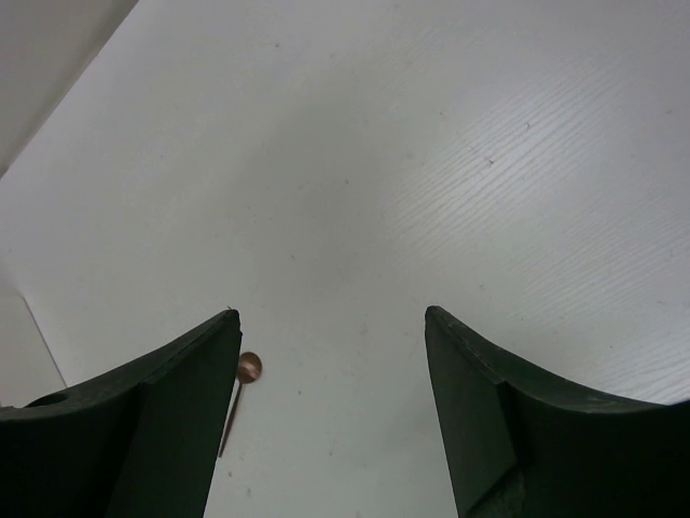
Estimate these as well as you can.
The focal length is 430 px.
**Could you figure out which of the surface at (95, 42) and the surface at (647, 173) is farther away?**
the surface at (95, 42)

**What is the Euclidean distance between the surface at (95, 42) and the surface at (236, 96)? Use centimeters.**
21.4 centimeters

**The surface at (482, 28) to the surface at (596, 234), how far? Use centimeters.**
18.5 centimeters

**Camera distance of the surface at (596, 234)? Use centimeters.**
31.2 centimeters

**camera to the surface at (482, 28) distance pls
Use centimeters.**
33.8 centimeters

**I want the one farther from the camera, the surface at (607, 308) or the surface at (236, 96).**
the surface at (236, 96)

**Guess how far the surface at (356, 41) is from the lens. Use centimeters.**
37.8 centimeters

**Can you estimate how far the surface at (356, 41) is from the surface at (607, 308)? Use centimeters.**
30.2 centimeters

